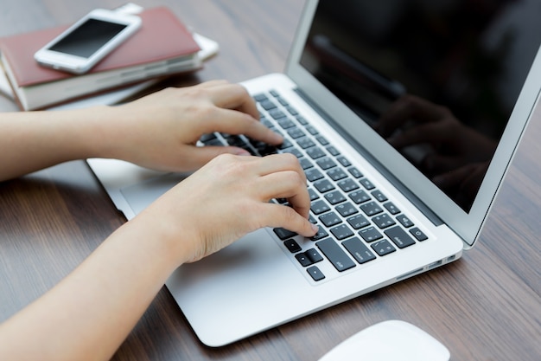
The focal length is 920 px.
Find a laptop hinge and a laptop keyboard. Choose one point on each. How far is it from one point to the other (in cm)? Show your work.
Laptop hinge: pixel (373, 162), depth ≈ 83.1 cm
Laptop keyboard: pixel (330, 197), depth ≈ 78.3 cm
Offset across the image ≈ 5.2 cm
Depth offset = 83.1 − 78.3 = 4.8 cm
Distance = √(offset across the image² + depth offset²) = √(5.2² + 4.8²) = 7.1 cm
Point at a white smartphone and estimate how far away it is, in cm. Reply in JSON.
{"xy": [87, 41], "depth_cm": 90.5}
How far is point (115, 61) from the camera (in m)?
0.895
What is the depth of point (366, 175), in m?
0.810
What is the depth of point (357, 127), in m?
0.850
